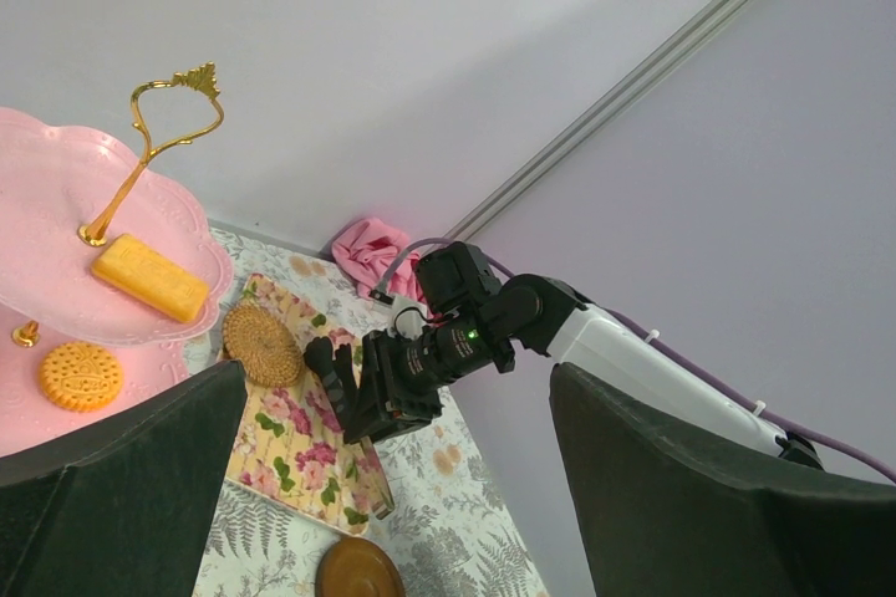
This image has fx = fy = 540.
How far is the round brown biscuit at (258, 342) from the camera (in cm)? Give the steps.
True span ≈ 11.0 cm
Endpoints: (230, 311), (294, 382)
Span in the image = sqrt((294 - 230)^2 + (382 - 311)^2) = 96 px
Depth = focal length * true span / span in the image = 540 * 11.0 / 96 = 61.9 cm
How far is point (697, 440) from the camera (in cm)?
8.9
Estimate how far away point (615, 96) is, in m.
0.85
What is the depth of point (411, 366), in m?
0.54
